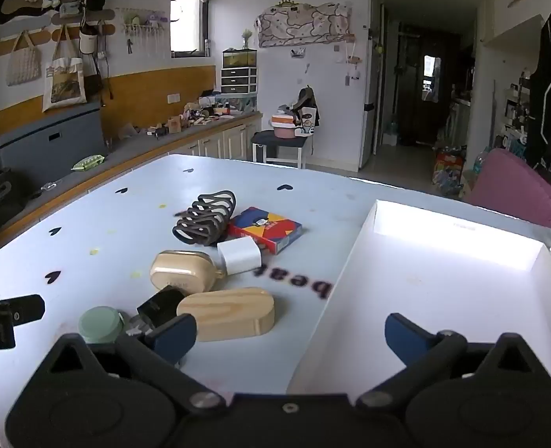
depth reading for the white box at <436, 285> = 0.29 m.
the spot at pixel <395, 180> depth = 2.57 m.
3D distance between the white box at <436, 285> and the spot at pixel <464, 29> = 4.07 m.
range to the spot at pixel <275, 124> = 2.11 m.
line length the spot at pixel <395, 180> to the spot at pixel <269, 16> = 2.04 m.
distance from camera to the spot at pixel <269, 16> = 2.34 m.
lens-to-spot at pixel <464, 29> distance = 2.53 m.
